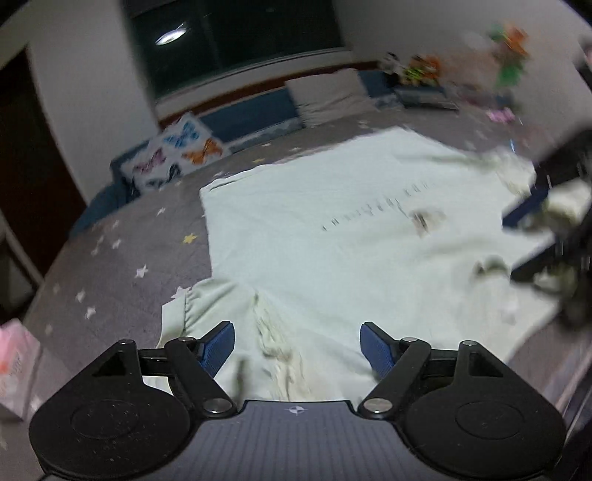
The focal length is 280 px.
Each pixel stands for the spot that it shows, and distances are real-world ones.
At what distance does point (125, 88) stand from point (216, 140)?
84.7cm

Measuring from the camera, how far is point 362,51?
211.7cm

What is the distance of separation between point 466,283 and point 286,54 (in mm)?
2922

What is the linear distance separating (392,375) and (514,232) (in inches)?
8.57

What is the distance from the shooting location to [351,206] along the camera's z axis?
0.294 m

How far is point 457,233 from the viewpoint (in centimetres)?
21.4

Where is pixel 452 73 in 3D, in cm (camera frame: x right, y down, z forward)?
(112.3, -135.3, 141.2)

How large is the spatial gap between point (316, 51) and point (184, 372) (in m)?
3.012

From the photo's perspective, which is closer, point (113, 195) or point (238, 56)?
point (113, 195)

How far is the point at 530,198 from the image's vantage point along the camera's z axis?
17.0 cm

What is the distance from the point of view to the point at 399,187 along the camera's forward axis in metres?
0.304

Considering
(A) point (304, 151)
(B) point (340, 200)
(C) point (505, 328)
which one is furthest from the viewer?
(A) point (304, 151)

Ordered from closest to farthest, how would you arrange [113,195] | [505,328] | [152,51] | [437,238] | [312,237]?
[505,328], [437,238], [312,237], [113,195], [152,51]

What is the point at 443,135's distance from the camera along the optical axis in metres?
0.419

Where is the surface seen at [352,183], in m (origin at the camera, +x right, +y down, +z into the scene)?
(0.069, -0.097, 0.336)

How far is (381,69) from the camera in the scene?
1975mm

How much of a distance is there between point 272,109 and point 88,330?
73.84 inches

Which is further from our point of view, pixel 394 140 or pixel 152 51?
pixel 152 51

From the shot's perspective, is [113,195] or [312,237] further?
[113,195]

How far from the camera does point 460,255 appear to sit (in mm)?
193

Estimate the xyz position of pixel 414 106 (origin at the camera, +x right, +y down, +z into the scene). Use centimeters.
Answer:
(32.7, -42.7, 63.0)

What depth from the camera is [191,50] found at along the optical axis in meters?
1.870

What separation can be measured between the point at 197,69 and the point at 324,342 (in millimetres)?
2772
